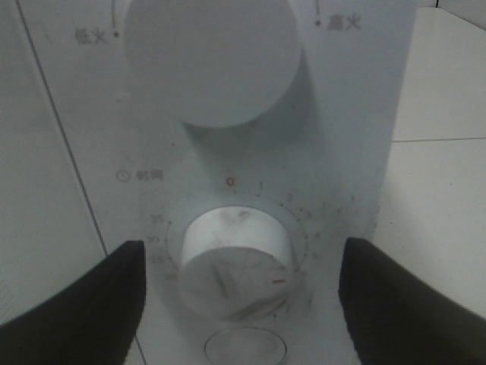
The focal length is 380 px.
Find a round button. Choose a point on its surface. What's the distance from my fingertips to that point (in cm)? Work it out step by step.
Where the fingertips would meet: pixel (243, 266), depth ≈ 12.0 cm
Round button: pixel (216, 61), depth ≈ 7.9 cm
Ahead = object depth - fingertip depth = 7.9 - 12.0 = -4.1 cm
Right of the fingertips ≈ -0.6 cm
Down from the fingertips ≈ -5.3 cm
Distance = √(ahead² + right² + down²) = √((-4.1)² + (-0.6)² + (-5.3)²) = 6.7 cm
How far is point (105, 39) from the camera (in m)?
0.09
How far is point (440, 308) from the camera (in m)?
0.08
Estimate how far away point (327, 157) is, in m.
0.11
